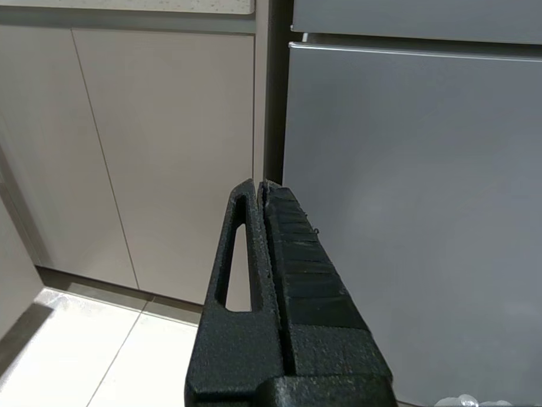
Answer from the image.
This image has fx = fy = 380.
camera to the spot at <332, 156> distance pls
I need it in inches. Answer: around 21.0 inches
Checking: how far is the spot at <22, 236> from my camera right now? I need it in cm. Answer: around 97.0 centimeters
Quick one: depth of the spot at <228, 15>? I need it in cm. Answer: around 53.4 centimeters
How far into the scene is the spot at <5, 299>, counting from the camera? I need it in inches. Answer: around 34.7 inches
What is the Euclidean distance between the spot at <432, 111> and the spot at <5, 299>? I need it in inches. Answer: around 39.7 inches
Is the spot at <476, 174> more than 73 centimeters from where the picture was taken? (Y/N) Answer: N
